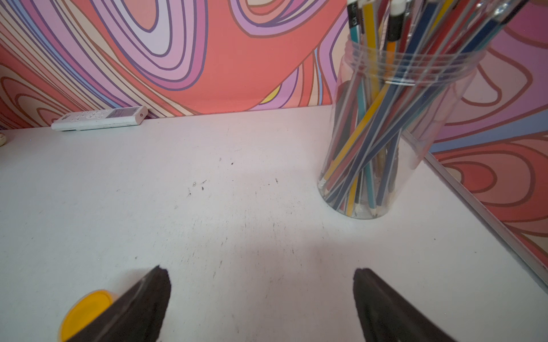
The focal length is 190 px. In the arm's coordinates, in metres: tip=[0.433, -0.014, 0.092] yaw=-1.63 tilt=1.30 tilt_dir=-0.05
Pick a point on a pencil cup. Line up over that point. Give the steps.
Pencil cup: pixel (398, 94)
Where the gripper would land: (268, 322)
Error right in the picture ~ 0.088 m
Error up in the picture ~ 0.086 m
Picture right, in the arm's axes = (cos(yaw), sin(yaw)) = (cos(-1.63), sin(-1.63)) = (-0.059, -0.998)
Picture up, in the arm's axes = (-sin(yaw), cos(yaw)) = (0.998, -0.059)
Move = error right * picture right + error up * picture up = 0.088 * (-0.059, -0.998) + 0.086 * (0.998, -0.059) = (0.081, -0.093) m
Target = tip + move = (0.433, -0.014) + (0.081, -0.093) = (0.514, -0.107) m
Length of the move = sqrt(0.081**2 + (-0.093)**2) = 0.123 m
Lined up to begin with (within 0.02 m)? 0.123 >= 0.02, so no
